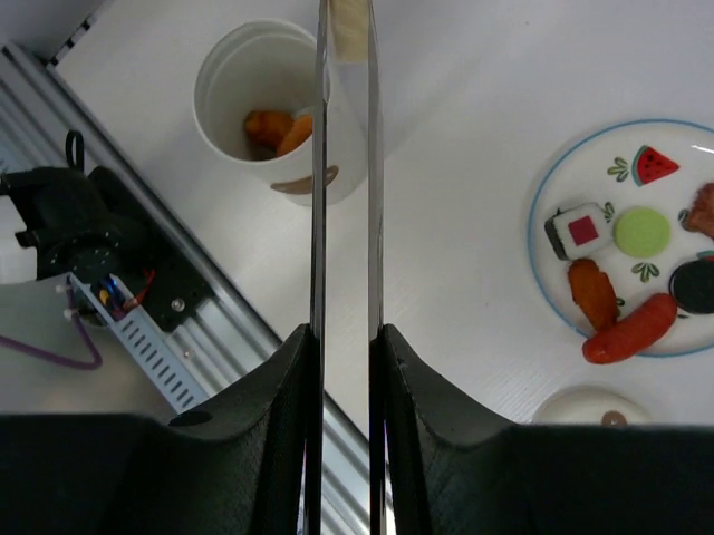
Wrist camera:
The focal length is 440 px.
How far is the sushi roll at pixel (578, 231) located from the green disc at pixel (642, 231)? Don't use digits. Six centimetres.
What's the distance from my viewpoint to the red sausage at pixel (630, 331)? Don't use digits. Thirty-five centimetres.
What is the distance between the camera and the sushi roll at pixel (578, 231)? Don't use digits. Thirty-seven centimetres.
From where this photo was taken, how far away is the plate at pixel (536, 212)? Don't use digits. Forty centimetres.
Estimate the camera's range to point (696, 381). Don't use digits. Thirty-eight centimetres.
